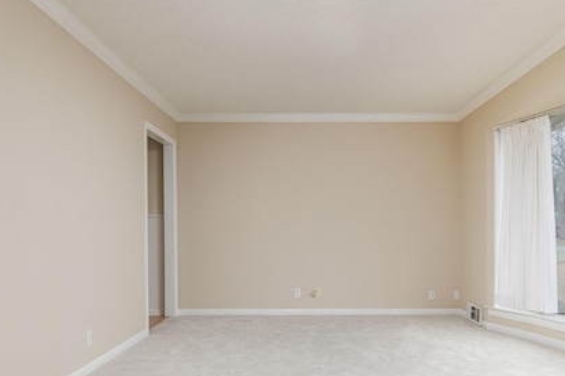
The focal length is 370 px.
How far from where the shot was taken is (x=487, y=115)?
433cm

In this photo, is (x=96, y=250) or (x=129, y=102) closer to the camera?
(x=96, y=250)

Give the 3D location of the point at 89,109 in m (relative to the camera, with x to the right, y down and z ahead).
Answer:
(-1.59, -0.64, 3.35)

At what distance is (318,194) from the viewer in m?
5.13

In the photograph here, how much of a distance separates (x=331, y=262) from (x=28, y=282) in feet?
11.3

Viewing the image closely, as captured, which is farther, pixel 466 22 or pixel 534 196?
pixel 534 196

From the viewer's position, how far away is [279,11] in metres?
2.80

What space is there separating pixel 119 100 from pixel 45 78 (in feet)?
3.37

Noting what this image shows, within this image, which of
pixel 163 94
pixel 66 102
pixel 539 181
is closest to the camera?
pixel 66 102

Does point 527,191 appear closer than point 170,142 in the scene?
Yes

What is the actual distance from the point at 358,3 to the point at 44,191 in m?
2.52

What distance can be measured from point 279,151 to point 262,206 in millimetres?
792

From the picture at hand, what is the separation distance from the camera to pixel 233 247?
515 centimetres

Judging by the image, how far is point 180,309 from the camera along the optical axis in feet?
16.6

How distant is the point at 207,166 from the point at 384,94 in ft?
8.29

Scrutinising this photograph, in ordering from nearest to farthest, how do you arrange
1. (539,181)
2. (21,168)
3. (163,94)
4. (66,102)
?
1. (21,168)
2. (66,102)
3. (539,181)
4. (163,94)

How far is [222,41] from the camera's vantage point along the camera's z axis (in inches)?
128

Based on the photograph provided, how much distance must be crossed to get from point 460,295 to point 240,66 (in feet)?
13.0

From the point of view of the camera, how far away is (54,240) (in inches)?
110

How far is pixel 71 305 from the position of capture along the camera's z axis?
2925 mm

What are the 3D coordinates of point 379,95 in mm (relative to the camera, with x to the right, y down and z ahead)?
(1151, -1065, 4402)

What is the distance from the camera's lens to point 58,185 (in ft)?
9.45

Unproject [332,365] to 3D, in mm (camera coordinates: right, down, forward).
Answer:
(436, 1531, 3017)
